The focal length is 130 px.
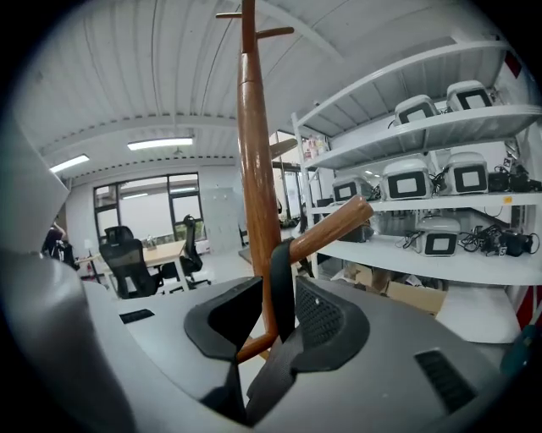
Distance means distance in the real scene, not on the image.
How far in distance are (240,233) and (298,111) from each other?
3.232 meters

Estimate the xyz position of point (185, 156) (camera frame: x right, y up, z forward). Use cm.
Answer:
(-247.4, 163.0, 290.4)

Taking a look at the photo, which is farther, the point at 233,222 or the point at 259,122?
the point at 233,222

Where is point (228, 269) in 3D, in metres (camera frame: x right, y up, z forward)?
(-0.927, -1.067, 2.331)

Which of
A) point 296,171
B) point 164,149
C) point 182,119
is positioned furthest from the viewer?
point 296,171

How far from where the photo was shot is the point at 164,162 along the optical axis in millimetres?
2746

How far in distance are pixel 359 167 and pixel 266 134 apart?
1.381m

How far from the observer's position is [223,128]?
1965 mm

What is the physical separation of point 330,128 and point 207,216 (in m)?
3.244

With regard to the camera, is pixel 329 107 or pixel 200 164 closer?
pixel 329 107

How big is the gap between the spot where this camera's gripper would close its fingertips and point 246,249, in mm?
3353

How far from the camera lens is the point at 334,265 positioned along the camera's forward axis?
1551mm

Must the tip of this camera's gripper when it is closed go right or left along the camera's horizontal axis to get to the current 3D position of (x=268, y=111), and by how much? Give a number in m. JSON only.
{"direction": "left", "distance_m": 0.127}

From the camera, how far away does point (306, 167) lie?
1.057 meters

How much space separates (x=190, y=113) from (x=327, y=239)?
2644 mm

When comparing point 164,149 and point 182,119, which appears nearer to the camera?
point 182,119

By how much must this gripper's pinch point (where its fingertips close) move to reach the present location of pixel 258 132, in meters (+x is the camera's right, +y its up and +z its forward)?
(-0.009, 0.133, 0.004)

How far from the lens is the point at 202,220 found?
11.802 ft

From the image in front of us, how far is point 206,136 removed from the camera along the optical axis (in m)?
2.341

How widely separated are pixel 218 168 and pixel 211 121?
1.989 m

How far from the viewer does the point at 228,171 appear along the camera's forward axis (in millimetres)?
3792

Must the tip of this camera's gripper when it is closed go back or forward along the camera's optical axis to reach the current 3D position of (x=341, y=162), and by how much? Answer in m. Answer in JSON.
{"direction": "forward", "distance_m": 0.950}

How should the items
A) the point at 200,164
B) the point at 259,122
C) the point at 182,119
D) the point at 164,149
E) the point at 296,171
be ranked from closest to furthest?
1. the point at 259,122
2. the point at 182,119
3. the point at 164,149
4. the point at 200,164
5. the point at 296,171

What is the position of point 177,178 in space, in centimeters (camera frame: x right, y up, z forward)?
(-288.8, 107.9, 317.0)

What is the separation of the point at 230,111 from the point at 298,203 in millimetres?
4636

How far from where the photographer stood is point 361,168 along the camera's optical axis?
1107 mm

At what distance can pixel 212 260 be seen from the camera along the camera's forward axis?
284.7 cm
